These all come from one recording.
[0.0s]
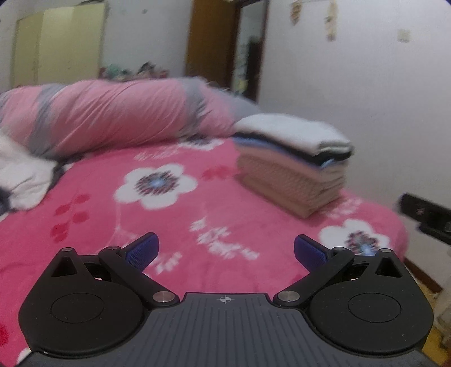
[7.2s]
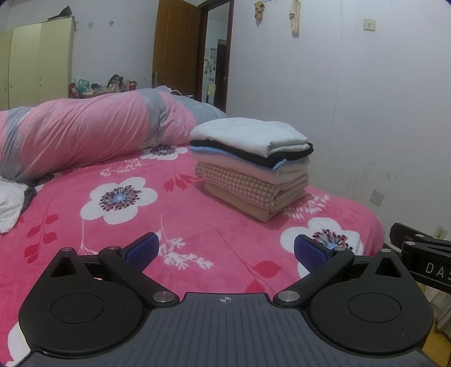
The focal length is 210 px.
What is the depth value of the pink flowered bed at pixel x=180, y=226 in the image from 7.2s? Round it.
The depth of the pink flowered bed at pixel x=180, y=226 in the image from 7.2s is 0.49 meters.
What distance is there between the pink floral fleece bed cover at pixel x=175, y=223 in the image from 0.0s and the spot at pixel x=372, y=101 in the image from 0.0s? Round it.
The straight-line distance between the pink floral fleece bed cover at pixel x=175, y=223 in the image from 0.0s and the spot at pixel x=372, y=101 in the image from 0.0s is 1.36 meters.
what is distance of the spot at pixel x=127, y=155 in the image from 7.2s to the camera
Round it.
The spot at pixel x=127, y=155 in the image from 7.2s is at a depth of 0.86 meters.
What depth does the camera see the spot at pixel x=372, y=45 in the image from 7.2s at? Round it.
In camera coordinates, the spot at pixel x=372, y=45 in the image from 7.2s has a depth of 0.82 meters.
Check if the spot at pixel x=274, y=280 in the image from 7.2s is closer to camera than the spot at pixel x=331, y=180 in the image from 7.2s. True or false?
true
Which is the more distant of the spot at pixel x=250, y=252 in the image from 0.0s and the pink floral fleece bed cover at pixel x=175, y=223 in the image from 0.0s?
Given the spot at pixel x=250, y=252 in the image from 0.0s and the pink floral fleece bed cover at pixel x=175, y=223 in the image from 0.0s, the farther one from the lens is the pink floral fleece bed cover at pixel x=175, y=223 in the image from 0.0s.
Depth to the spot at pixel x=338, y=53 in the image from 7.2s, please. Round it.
The estimated depth of the spot at pixel x=338, y=53 in the image from 7.2s from the camera is 1.03 meters.
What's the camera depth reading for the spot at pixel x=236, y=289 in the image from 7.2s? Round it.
The spot at pixel x=236, y=289 in the image from 7.2s appears at a camera distance of 0.33 meters.
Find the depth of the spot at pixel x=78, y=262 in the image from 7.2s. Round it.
The depth at the spot at pixel x=78, y=262 in the image from 7.2s is 0.07 meters.
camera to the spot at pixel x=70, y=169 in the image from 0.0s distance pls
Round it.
By my estimate, the spot at pixel x=70, y=169 in the image from 0.0s is 0.61 meters from the camera.
